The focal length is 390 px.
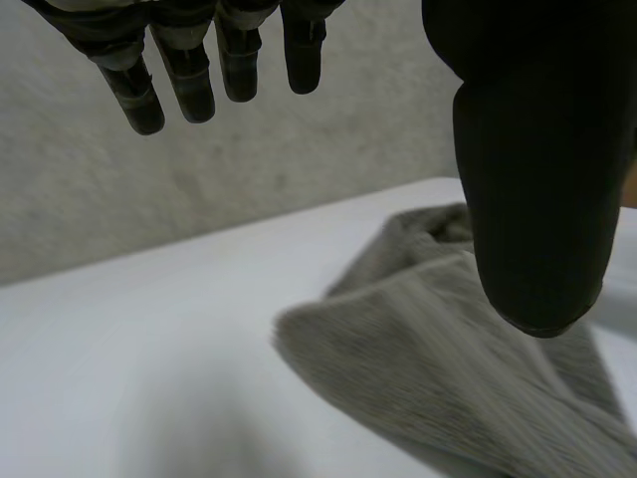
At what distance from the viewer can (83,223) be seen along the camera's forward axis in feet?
2.10

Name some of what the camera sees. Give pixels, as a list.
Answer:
- towel (468, 369)

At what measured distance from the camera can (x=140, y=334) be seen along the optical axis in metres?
0.43

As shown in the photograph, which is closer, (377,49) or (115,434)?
(115,434)

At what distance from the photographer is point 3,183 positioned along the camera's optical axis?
0.58 meters

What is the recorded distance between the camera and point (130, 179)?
660 mm

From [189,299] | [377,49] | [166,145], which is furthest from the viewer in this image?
[377,49]

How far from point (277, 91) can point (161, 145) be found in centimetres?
23.7

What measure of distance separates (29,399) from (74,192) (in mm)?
384

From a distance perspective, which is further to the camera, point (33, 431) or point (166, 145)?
point (166, 145)

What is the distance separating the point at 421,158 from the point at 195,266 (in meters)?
0.62

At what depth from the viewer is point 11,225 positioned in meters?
0.59

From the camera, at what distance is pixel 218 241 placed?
0.70 m

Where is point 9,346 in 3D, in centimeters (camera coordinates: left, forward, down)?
(34.7, 43.3, 11.6)

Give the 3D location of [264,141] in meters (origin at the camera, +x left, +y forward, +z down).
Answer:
(0.107, 0.754, -0.194)

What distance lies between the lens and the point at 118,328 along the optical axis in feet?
1.46

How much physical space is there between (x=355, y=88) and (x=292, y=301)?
54.3 cm

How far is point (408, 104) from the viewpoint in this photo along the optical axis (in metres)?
0.90
